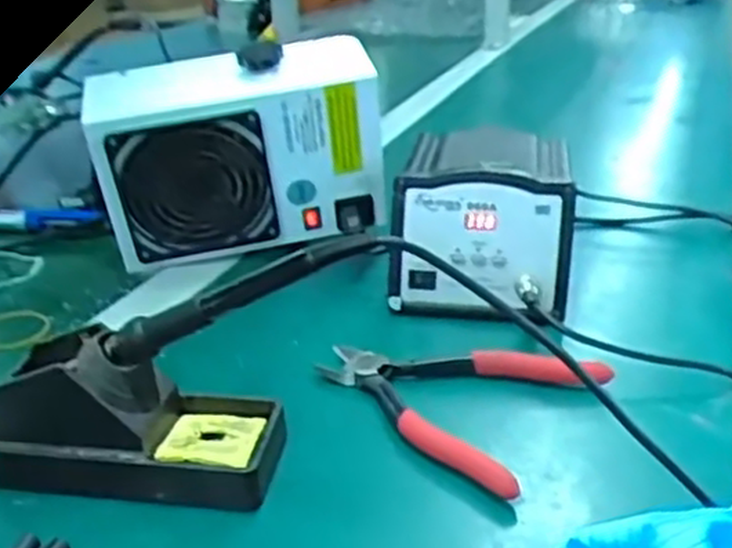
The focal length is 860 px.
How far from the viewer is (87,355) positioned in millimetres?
449

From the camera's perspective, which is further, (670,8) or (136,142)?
(670,8)

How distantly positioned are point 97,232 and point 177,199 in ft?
0.683

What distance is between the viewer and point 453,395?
55.4cm

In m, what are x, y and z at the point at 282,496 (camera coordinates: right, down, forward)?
(-0.044, 0.117, 0.450)

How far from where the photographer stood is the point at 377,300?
0.681 meters

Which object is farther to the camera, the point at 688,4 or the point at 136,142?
the point at 688,4

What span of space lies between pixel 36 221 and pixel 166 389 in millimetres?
453

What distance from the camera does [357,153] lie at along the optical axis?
728 millimetres

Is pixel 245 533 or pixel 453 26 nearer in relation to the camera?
pixel 245 533

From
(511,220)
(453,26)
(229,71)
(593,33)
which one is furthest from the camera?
(593,33)

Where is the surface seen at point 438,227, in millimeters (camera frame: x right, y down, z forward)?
(53, -34, 631)

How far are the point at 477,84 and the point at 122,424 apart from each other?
3.874ft

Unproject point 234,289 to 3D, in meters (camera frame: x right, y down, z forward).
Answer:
(-0.066, 0.008, 0.427)

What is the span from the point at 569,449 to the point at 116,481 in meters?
0.252

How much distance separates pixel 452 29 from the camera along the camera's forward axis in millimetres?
2248

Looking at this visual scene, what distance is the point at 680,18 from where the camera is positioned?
2.575 metres

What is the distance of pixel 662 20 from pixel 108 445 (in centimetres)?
245.8

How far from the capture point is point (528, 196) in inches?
24.28

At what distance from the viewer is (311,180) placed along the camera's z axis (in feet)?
2.343

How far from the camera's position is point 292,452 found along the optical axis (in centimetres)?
48.3

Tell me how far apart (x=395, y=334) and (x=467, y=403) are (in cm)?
12.6

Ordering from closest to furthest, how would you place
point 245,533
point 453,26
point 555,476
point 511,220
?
1. point 245,533
2. point 555,476
3. point 511,220
4. point 453,26
